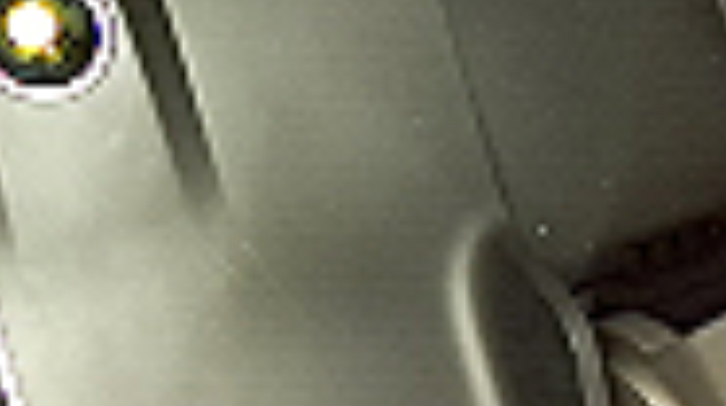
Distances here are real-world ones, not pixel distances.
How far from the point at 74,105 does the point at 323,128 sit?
102 mm

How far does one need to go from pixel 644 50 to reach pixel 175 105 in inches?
10.01

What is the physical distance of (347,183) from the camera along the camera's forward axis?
1.018 feet

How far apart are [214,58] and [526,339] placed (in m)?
0.180

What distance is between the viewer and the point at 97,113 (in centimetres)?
28.3

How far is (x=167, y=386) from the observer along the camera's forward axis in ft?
0.948

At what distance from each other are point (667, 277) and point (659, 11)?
15.1cm

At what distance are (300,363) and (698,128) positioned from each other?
0.253 meters

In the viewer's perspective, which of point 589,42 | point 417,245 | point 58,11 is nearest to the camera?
point 58,11

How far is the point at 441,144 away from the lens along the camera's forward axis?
0.319 meters

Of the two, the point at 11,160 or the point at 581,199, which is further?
the point at 581,199

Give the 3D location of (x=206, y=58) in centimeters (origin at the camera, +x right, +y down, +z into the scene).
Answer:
(-6.6, -6.1, 29.9)

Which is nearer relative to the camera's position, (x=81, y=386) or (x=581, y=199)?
(x=81, y=386)

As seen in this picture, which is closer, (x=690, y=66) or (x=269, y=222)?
(x=269, y=222)

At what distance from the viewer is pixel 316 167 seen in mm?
308

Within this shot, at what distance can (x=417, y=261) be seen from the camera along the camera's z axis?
31.5 cm

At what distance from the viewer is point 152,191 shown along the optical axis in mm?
290

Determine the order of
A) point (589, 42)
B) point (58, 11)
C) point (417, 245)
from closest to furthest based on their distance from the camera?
1. point (58, 11)
2. point (417, 245)
3. point (589, 42)

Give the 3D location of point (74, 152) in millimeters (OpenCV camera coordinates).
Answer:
(-116, -20, 282)

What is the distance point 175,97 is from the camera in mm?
294

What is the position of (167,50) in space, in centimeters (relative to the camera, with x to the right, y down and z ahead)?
(-8.1, -6.3, 29.4)

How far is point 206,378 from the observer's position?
11.52 inches

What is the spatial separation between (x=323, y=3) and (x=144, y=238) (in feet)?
0.420
